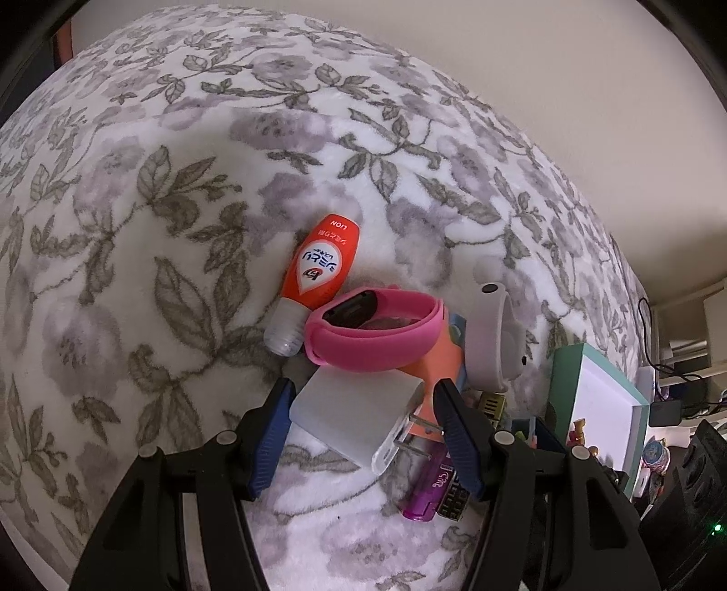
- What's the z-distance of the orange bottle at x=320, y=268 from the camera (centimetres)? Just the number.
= 13
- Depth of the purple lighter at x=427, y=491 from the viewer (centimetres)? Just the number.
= 13
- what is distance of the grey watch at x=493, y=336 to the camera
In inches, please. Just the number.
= 5
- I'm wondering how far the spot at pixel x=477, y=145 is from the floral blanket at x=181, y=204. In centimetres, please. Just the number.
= 27
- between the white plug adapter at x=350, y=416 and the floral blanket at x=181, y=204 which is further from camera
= floral blanket
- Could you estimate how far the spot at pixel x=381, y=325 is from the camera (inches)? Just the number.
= 6
